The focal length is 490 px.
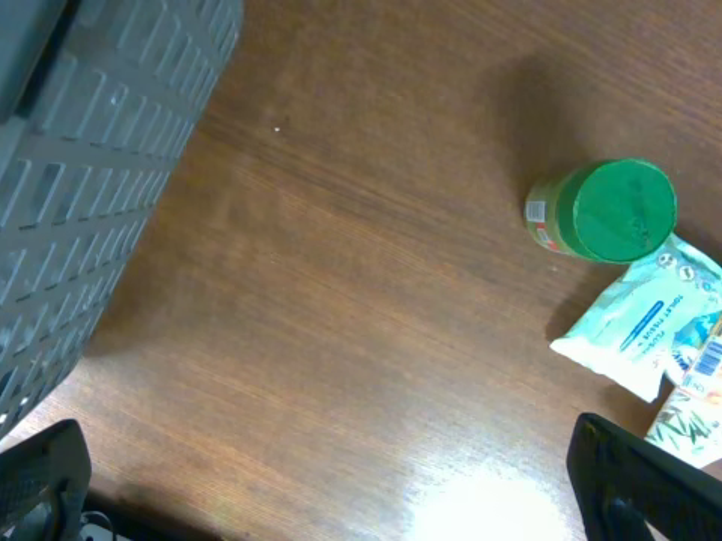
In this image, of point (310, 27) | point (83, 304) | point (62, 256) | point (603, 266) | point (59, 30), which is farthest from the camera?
point (603, 266)

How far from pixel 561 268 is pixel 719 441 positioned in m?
0.174

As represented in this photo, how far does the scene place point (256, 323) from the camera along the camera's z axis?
39.4 centimetres

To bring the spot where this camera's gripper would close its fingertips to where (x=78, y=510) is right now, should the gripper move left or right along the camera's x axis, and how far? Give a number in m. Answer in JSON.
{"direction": "left", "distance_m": 0.048}

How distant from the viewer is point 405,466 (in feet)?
1.371

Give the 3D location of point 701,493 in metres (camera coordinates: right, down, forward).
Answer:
(0.046, 0.031, 0.069)

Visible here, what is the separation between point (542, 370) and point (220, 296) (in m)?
0.271

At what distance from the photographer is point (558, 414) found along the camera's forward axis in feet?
1.373

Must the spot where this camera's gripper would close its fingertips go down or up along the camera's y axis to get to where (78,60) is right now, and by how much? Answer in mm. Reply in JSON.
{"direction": "up", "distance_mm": 100}

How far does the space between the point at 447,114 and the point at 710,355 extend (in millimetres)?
266

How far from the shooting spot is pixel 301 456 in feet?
1.350

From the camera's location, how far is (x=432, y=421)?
0.414m

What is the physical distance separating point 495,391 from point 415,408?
6.8cm

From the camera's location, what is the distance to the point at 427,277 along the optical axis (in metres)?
0.397

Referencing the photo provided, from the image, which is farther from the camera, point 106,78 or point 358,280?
point 358,280

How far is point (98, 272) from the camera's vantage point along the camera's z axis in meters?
0.295

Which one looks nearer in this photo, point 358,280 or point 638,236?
point 638,236

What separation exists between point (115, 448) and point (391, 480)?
0.780 feet

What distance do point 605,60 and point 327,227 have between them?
248 mm

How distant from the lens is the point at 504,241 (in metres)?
0.396

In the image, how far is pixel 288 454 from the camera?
41.1cm

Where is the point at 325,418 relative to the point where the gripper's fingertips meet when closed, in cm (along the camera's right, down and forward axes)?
(-2.4, 9.0, 31.3)

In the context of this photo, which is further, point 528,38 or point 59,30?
point 528,38

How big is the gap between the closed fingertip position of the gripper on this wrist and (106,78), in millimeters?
155

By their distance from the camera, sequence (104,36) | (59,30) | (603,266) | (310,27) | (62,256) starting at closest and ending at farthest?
(59,30) < (104,36) < (62,256) < (310,27) < (603,266)

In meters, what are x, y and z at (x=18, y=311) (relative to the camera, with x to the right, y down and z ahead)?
(-0.149, 0.018, 0.203)

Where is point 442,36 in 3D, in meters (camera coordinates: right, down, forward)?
(0.062, -0.177, 0.373)
